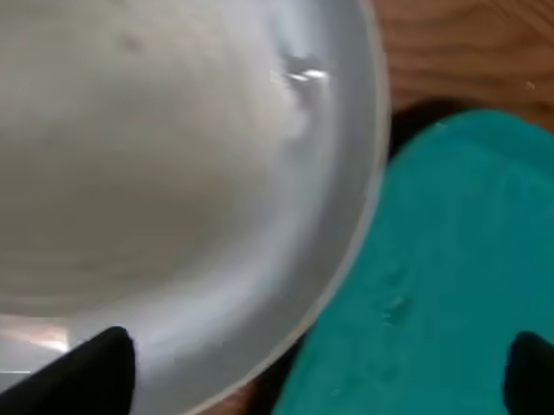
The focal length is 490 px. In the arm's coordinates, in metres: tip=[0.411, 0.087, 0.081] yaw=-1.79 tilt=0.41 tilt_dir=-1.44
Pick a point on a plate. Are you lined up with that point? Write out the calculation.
Plate: pixel (95, 134)
Where the gripper would land: (229, 210)
Offset right in the image: about -0.038 m
Offset up in the image: about 0.028 m
Image right, in the arm's axes = (cos(yaw), sin(yaw)) = (cos(-1.79), sin(-1.79)) = (-0.217, -0.976)
Image up, in the arm's axes = (-sin(yaw), cos(yaw)) = (0.976, -0.217)
Move = offset right * image right + offset up * image up = -0.038 * (-0.217, -0.976) + 0.028 * (0.976, -0.217) = (0.036, 0.031) m
Target = tip + move = (0.411, 0.087) + (0.036, 0.031) = (0.447, 0.118) m
Distance to move = sqrt(0.036^2 + 0.031^2) = 0.048 m
Lined up (within 0.02 m)? 0.048 >= 0.02, so no
